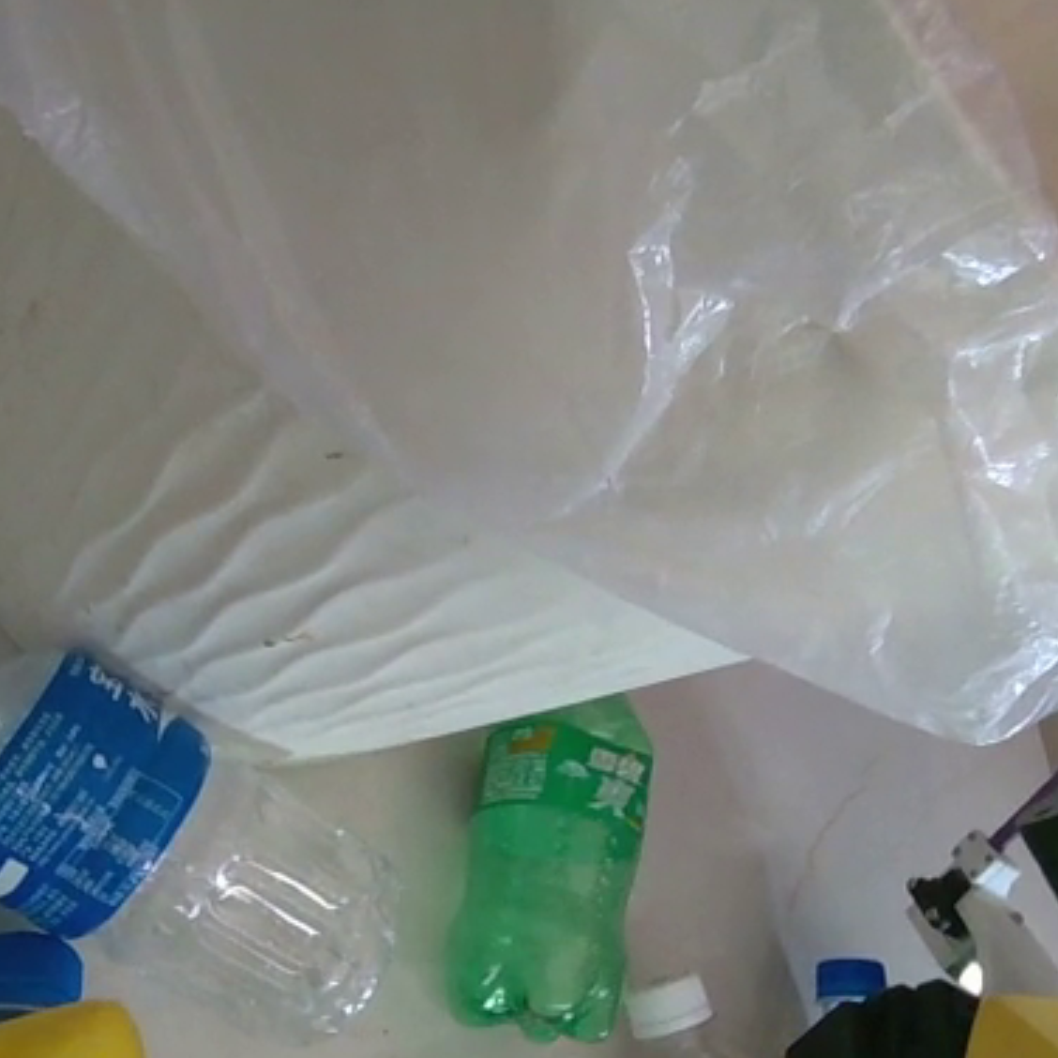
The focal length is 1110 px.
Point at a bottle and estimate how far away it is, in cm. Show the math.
Location: (74, 800)
Opposite edges: (37, 927), (168, 710)
Size in the image = sqrt((168 - 37)^2 + (927 - 710)^2) = 253 px
Actual size ≈ 6.3 cm
Depth = focal length * actual size / size in the image = 1110 * 6.3 / 253 = 27.6 cm
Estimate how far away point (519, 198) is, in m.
0.12
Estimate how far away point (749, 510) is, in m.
0.14
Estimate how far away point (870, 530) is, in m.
0.14
